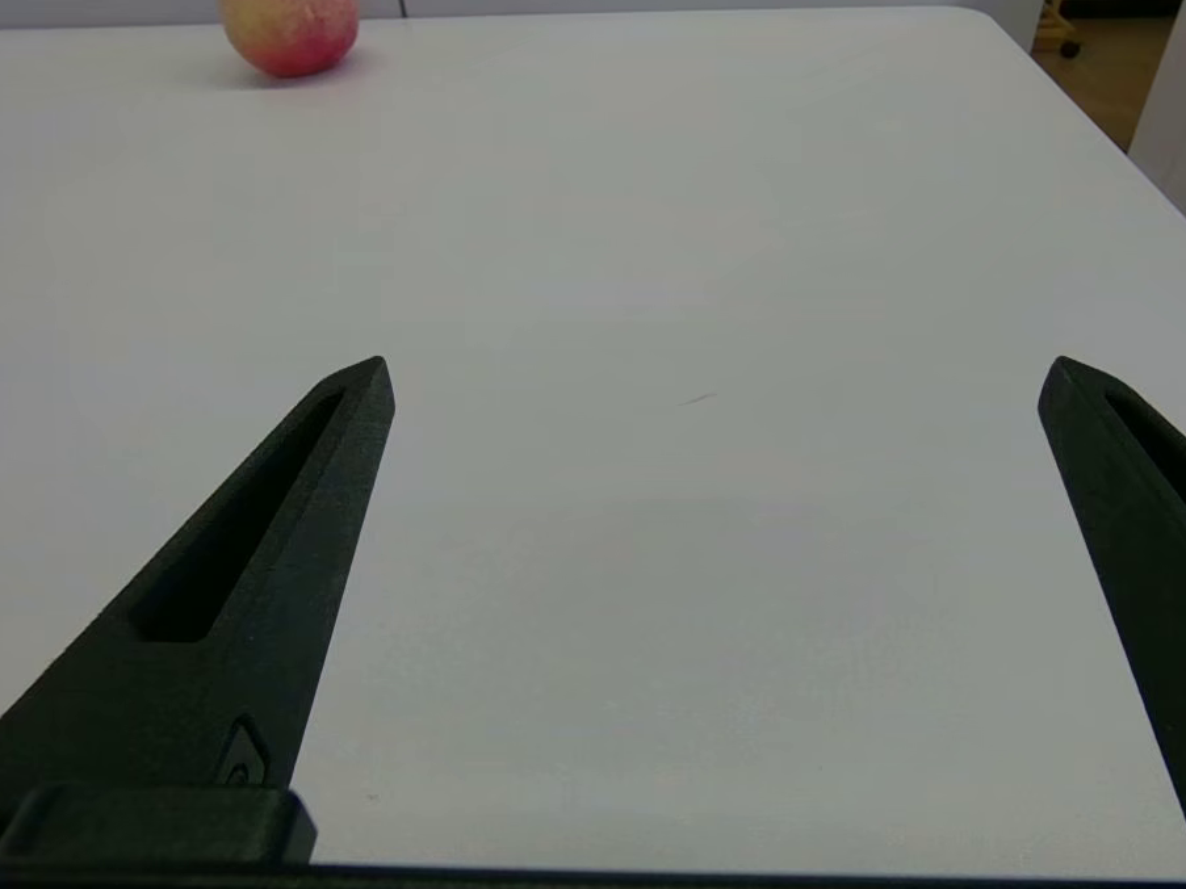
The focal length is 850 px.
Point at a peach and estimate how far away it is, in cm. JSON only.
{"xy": [288, 7], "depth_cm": 49.7}
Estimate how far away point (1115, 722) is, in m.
0.22
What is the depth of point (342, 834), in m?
0.20
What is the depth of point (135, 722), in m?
0.07
